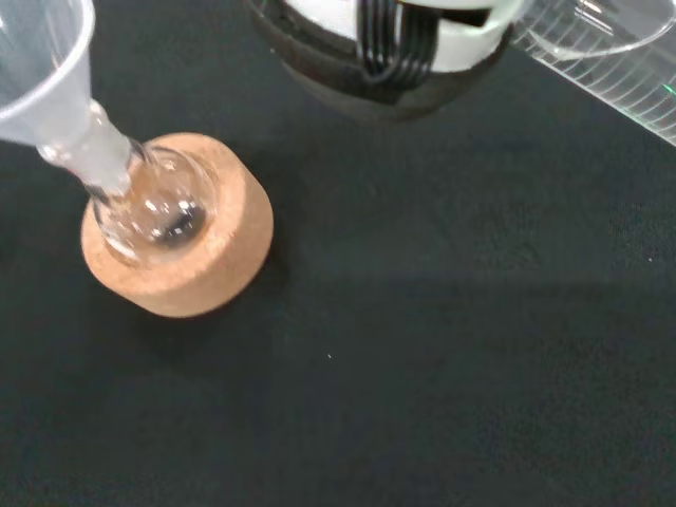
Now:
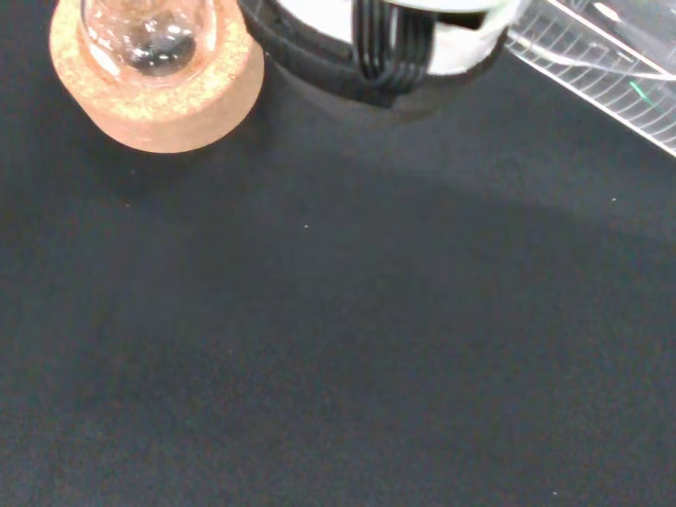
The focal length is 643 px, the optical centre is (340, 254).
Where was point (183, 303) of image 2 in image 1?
[224, 458]
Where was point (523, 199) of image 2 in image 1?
[545, 281]
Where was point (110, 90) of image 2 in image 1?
[131, 272]
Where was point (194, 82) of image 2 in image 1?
[199, 247]
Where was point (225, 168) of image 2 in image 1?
[249, 316]
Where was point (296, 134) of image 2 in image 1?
[308, 269]
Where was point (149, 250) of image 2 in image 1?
[190, 411]
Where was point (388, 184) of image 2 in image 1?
[402, 296]
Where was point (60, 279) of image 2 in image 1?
[117, 454]
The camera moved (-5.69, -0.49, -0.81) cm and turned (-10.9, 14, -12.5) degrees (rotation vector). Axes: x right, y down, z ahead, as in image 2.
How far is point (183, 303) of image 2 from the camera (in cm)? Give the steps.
Match in image 1: (224, 458)
Lens distortion: small
With the camera's turn undone = (224, 458) rotated by (10.9, -14, 12.5) degrees = (28, 293)
Shift in x = 28 − 183 = -155 px
Pixels from centre = 28 − 340 = -312 px
Depth = (focal length × move right − pixels from centre × move ahead) / shift = (643 × (-5.69) − (-312) × (-0.81)) / (-155) = (-3658.67 − 252.72) / (-155) = -3911.39 / (-155) = 25.2 cm
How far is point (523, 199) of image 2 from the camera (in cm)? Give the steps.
Match in image 1: (545, 281)
Lens distortion: small
With the camera's turn undone = (545, 281) rotated by (10.9, -14, 12.5) degrees = (386, 185)
Shift in x = 386 − 523 = -137 px
Pixels from centre = 386 − 340 = 46 px
Depth = (focal length × move right − pixels from centre × move ahead) / shift = (643 × (-5.69) − 46 × (-0.81)) / (-137) = (-3658.67 − (-37.26)) / (-137) = -3621.41 / (-137) = 26.4 cm
